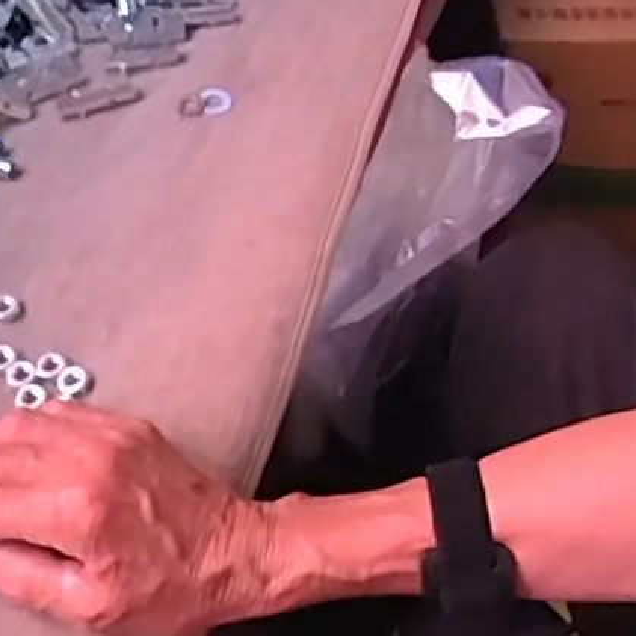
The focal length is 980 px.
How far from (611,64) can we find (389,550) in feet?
1.596

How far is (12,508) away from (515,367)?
0.859ft

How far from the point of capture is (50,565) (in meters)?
0.368

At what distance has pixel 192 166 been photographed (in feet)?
1.692

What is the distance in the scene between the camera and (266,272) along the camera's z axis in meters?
0.471

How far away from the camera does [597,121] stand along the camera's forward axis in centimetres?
75.9

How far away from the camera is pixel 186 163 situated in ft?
1.697

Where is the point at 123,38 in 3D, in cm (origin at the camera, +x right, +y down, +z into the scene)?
(-11.0, -15.8, 56.6)

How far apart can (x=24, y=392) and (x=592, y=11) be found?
515 mm

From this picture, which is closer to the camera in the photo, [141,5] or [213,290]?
[213,290]

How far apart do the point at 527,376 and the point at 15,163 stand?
0.287 meters

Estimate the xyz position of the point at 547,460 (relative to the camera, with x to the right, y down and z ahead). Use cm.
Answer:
(9.0, 5.5, 37.8)

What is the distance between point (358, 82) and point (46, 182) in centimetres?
18.2

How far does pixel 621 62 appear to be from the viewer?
0.722 meters

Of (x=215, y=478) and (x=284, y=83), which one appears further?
(x=284, y=83)

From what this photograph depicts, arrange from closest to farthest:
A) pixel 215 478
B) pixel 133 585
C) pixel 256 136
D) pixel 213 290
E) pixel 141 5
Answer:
pixel 133 585
pixel 215 478
pixel 213 290
pixel 256 136
pixel 141 5

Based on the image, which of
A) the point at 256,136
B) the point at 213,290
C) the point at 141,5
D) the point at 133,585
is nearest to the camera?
the point at 133,585

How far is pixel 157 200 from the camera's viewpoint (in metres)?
0.497

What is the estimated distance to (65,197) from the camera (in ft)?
1.664

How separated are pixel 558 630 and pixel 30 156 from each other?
0.349 meters

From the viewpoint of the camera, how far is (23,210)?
501 millimetres

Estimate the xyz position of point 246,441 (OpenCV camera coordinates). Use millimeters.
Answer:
(-32, 56, 443)

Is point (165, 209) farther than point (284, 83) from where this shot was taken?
No
